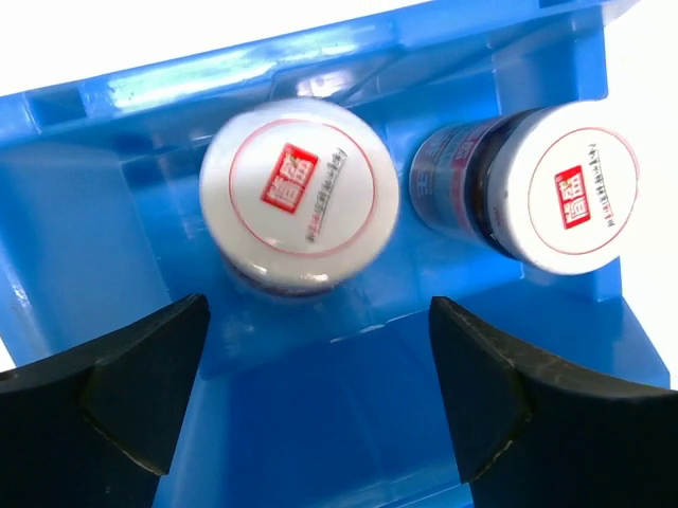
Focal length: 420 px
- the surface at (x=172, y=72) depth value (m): 0.105
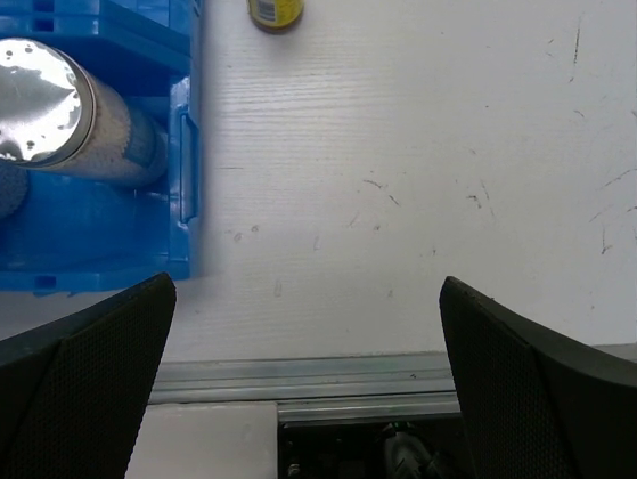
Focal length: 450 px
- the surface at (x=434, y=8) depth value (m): 0.362
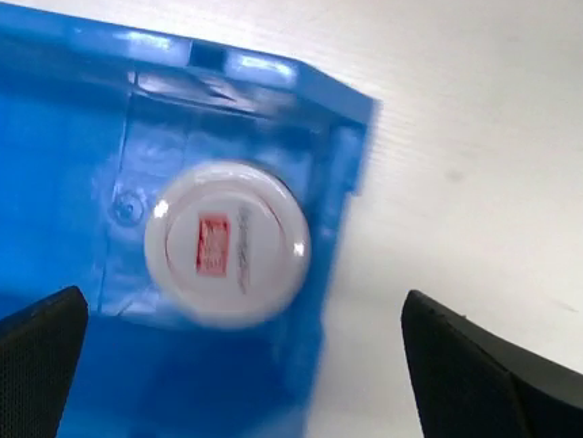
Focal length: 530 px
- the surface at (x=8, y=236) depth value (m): 0.289
